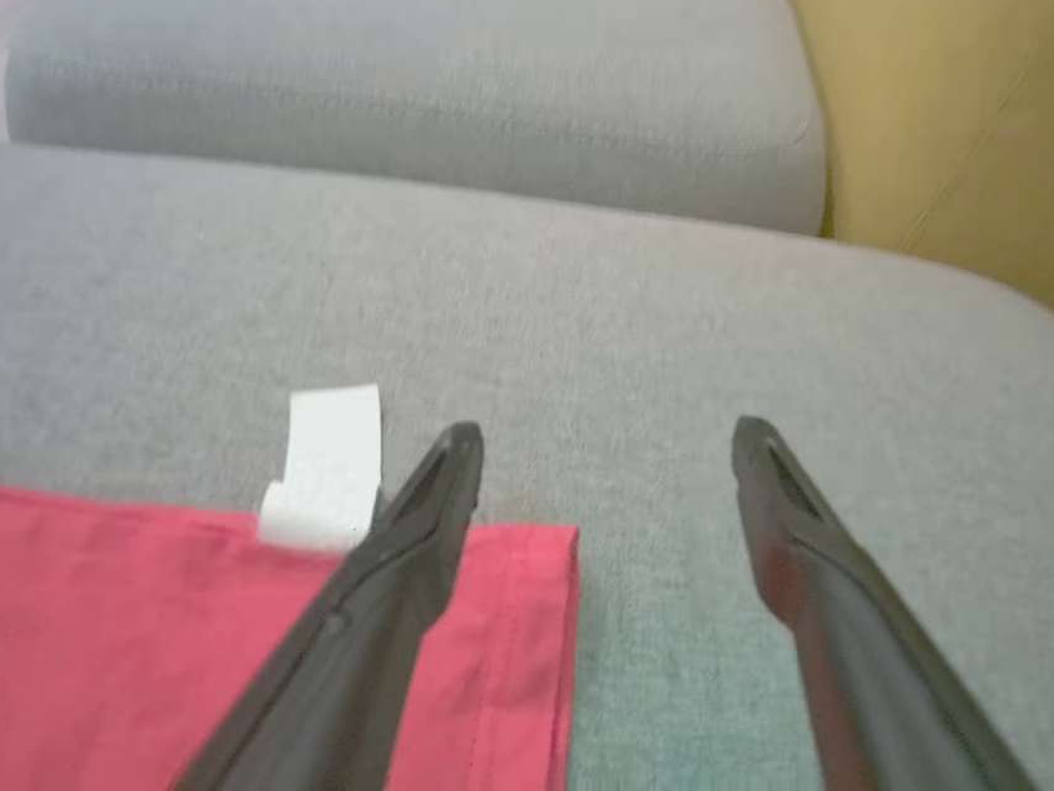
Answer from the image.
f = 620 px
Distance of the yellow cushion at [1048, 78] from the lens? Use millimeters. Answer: 302 mm
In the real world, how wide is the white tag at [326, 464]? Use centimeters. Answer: 2.8 cm
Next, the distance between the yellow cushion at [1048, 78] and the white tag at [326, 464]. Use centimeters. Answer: 37.4 cm
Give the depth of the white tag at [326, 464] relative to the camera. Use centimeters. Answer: 17.4 cm
